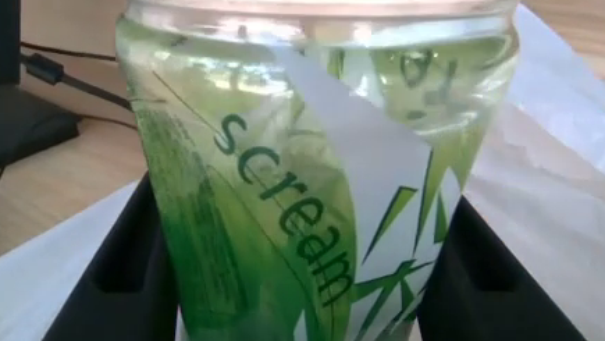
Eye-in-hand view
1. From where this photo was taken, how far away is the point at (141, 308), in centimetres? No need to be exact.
7 cm
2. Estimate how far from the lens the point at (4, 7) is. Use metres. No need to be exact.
0.16 m
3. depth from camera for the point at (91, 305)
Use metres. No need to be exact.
0.07 m
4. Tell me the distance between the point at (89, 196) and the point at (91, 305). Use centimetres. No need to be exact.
21 cm
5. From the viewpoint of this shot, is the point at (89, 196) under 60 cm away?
Yes
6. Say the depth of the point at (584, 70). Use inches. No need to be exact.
11 in
